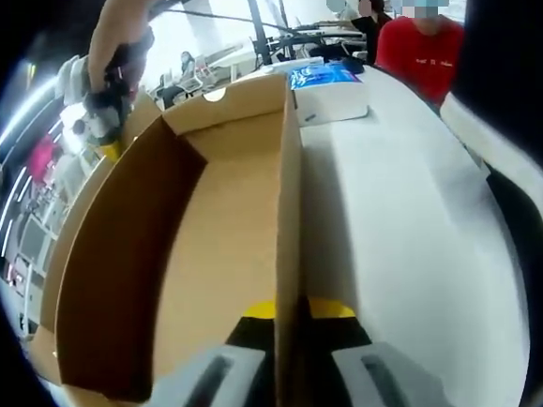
**Estimate the distance from the camera to the white table at (402,228). Measure in inches.**
5.2 inches

**Distance from camera to the spot at (191,151): does it exceed 3.7 inches? Reply YES or NO.**
YES

**Please report the distance between the lens and the spot at (260,152). Measure in inches.**
8.9 inches

**Give me the range from the camera to the spot at (335,95). Measure in inches.**
8.6 inches

**Could you estimate how far the spot at (207,210) is from the camera in inches?**
7.6 inches

**What distance is the spot at (318,290) from the camera at in inches?**
4.9 inches

